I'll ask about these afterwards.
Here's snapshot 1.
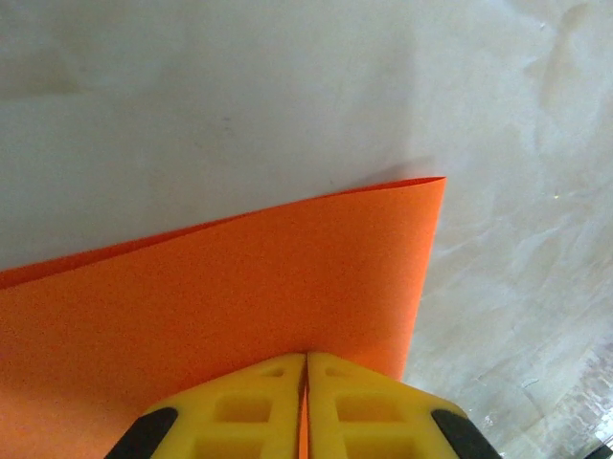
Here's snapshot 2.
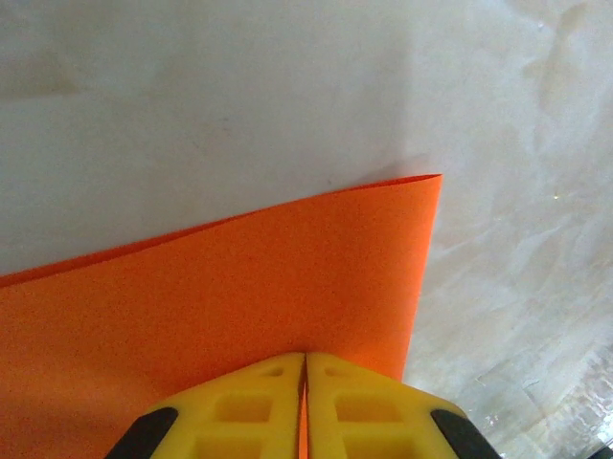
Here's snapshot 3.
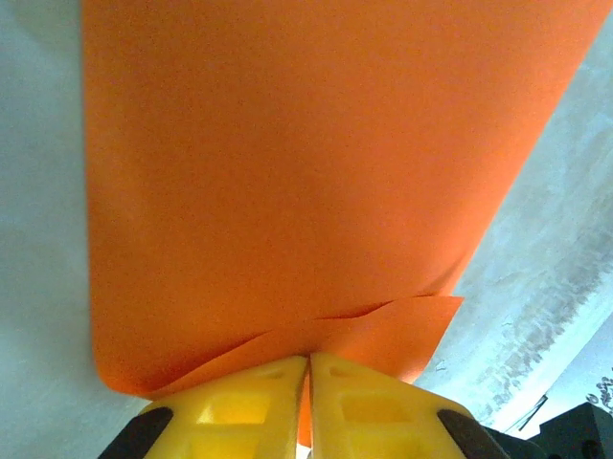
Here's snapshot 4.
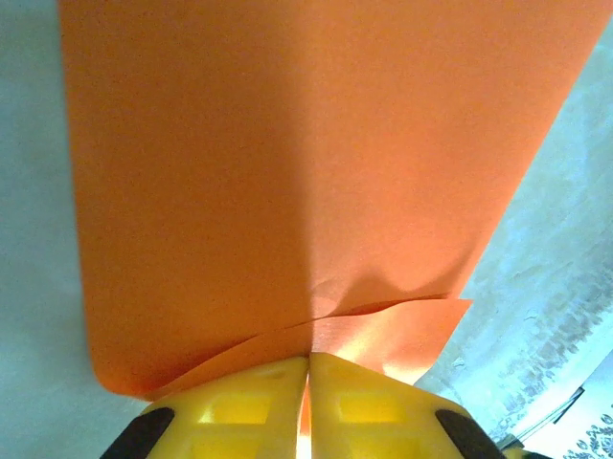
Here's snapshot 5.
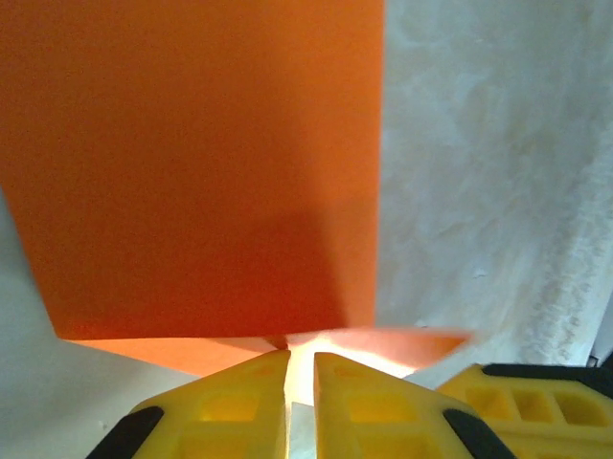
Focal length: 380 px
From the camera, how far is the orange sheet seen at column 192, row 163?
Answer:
roughly 3.4 inches
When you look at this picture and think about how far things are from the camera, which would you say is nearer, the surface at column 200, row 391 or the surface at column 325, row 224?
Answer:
the surface at column 200, row 391
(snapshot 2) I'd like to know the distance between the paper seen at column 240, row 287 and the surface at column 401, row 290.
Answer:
roughly 1.7 inches
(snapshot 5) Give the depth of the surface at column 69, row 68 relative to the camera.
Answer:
roughly 2.7 inches
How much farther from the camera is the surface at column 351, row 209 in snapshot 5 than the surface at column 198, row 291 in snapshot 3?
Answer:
2.6 inches
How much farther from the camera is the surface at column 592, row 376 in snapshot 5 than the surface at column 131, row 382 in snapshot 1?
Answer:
1.6 inches
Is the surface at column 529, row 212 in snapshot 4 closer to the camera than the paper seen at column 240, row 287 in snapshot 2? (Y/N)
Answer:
N
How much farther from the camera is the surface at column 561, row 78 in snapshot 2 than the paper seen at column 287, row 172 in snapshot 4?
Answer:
1.2 inches
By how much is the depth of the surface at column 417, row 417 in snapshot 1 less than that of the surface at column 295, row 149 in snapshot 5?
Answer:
1.7 inches
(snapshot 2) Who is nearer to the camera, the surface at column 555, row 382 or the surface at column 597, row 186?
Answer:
the surface at column 597, row 186
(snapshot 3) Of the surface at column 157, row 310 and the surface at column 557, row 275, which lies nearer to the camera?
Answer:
the surface at column 157, row 310
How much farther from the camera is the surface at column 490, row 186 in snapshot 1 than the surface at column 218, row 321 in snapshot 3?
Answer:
1.1 inches
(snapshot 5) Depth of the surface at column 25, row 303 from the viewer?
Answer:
roughly 2.9 inches
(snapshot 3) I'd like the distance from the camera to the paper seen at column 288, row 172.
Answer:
roughly 2.3 inches
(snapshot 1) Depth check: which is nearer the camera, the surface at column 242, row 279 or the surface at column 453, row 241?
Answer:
the surface at column 242, row 279
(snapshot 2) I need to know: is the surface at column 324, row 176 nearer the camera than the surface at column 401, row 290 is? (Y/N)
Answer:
Y
